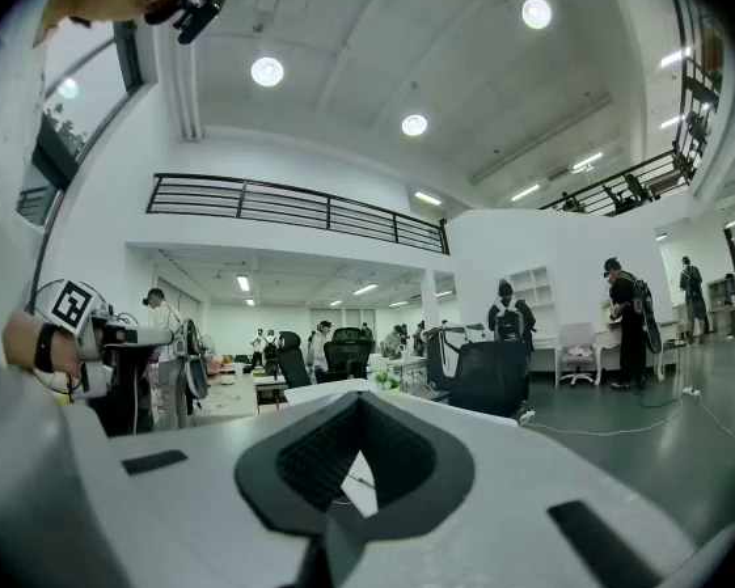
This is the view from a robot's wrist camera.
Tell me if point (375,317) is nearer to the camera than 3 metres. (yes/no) no
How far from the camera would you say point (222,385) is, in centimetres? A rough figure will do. I'd estimate 380 centimetres.
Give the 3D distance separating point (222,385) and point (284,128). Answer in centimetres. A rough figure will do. Looks like 605 centimetres.
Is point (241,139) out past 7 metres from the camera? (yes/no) no
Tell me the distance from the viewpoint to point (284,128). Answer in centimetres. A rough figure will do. I'd estimate 327 centimetres.
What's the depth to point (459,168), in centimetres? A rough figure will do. Its depth is about 580 centimetres.
